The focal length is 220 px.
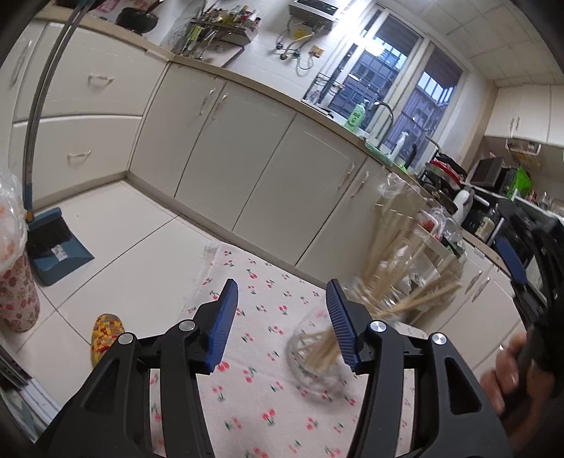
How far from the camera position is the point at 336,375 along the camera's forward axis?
227 millimetres

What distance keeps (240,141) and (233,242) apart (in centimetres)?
54.5

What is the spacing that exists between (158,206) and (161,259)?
0.428 meters

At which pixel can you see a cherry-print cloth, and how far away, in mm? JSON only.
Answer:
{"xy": [254, 398], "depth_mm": 157}

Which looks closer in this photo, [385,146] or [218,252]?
[218,252]

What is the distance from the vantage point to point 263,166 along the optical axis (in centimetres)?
101.3

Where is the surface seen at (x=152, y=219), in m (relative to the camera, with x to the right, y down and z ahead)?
(-0.661, -0.053, 0.984)

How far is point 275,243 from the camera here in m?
1.158

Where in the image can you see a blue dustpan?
(56, 247)

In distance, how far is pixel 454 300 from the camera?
31.73 inches

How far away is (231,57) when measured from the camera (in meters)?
1.186

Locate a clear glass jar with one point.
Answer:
[317,366]

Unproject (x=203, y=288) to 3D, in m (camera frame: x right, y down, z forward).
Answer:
(-0.094, 0.073, 0.251)

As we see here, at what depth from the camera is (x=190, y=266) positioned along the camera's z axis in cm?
88.6

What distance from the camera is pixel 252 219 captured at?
1.118 meters

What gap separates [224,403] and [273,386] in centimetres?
5.8

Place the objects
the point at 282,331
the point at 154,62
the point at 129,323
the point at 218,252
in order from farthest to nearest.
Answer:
the point at 154,62 → the point at 129,323 → the point at 218,252 → the point at 282,331

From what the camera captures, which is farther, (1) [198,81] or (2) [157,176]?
(2) [157,176]

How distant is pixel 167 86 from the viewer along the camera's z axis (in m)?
0.874

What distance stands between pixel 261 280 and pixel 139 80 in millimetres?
1128
